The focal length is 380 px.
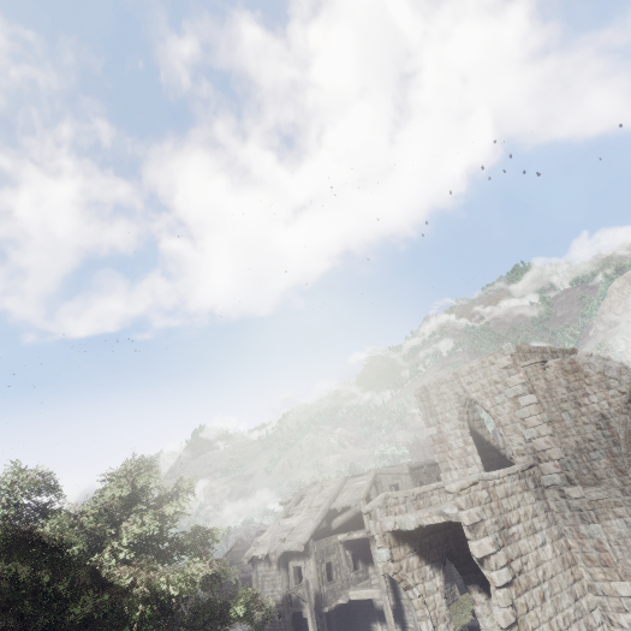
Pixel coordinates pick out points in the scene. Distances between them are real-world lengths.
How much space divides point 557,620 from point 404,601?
12.6m

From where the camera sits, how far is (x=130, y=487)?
1465 centimetres

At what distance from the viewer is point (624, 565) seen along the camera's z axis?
13796 millimetres

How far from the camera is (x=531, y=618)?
12.5 m

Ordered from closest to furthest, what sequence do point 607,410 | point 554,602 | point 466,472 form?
point 554,602 → point 607,410 → point 466,472

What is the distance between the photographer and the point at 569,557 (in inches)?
576

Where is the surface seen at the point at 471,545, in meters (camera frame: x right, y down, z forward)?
(4.79, 7.06, 12.58)

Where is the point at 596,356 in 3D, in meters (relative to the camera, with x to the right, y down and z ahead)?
(10.54, 1.52, 15.01)

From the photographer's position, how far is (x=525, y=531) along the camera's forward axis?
14.1m

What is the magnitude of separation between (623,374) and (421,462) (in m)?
14.9

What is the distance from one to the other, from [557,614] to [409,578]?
4484 mm

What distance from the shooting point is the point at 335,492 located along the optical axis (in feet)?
84.8

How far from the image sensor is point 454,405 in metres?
19.1

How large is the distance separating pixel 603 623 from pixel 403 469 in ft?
38.4

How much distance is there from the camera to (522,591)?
1275 cm

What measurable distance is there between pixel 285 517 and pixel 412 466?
9684mm

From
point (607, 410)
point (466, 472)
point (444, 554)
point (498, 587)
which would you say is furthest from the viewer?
point (466, 472)

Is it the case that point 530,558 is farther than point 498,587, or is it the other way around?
point 530,558

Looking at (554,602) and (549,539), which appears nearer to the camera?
(554,602)

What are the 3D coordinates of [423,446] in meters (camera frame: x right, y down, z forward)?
(16.53, 20.15, 61.54)

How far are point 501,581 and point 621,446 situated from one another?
245 inches

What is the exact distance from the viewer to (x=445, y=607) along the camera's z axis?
14621 millimetres

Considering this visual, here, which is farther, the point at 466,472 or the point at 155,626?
the point at 466,472
